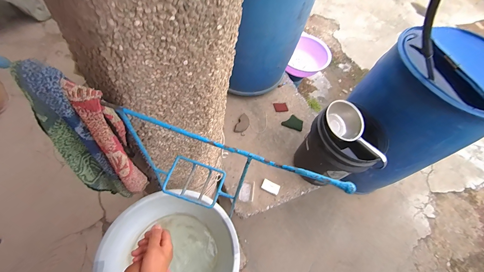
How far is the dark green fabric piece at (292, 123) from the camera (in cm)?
140.1
